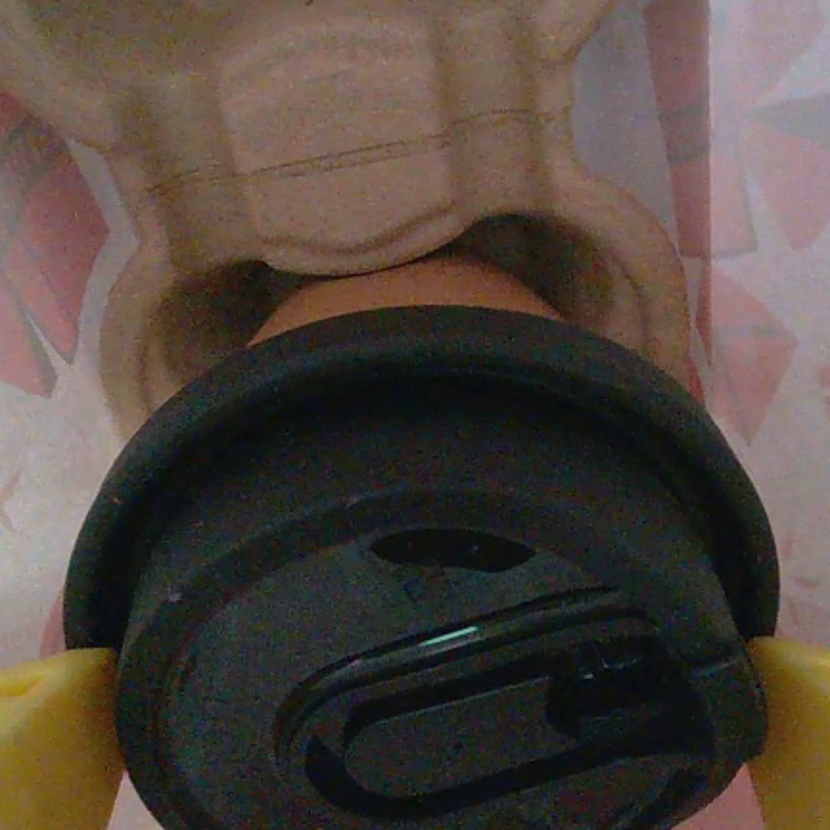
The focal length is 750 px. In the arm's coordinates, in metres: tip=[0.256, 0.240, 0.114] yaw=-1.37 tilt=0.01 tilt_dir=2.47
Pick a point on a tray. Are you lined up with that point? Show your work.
Tray: pixel (347, 148)
Spot straight below the gripper: (434, 681)
Gap right in the image ≈ -0.012 m
Gap up in the image ≈ 0.058 m
Image right, in the arm's axes = (cos(yaw), sin(yaw)) = (cos(-1.37), sin(-1.37)) = (0.199, -0.980)
Image up, in the arm's axes = (-sin(yaw), cos(yaw)) = (0.980, 0.199)
Move = gap right × image right + gap up × image up = -0.012 × (0.199, -0.980) + 0.058 × (0.980, 0.199) = (0.054, 0.023) m
Target = tip + move = (0.256, 0.240) + (0.054, 0.023) = (0.310, 0.263) m
Distance to move = √(0.054² + 0.023²) = 0.059 m
Lined up (within 0.02 m)? 0.059 ≥ 0.02, so no
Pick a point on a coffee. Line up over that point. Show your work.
Coffee: pixel (424, 570)
Spot straight below the gripper: (434, 681)
Gap right in the image ≈ -0.001 m
Gap up in the image ≈ 0.026 m
Image right, in the arm's axes = (cos(yaw), sin(yaw)) = (cos(-1.37), sin(-1.37)) = (0.199, -0.980)
Image up, in the arm's axes = (-sin(yaw), cos(yaw)) = (0.980, 0.199)
Move = gap right × image right + gap up × image up = -0.001 × (0.199, -0.980) + 0.026 × (0.980, 0.199) = (0.025, 0.006) m
Target = tip + move = (0.256, 0.240) + (0.025, 0.006) = (0.281, 0.246) m
Distance to move = √(0.025² + 0.006²) = 0.026 m
Already lined up (within 0.02 m)? 0.026 ≥ 0.02, so no
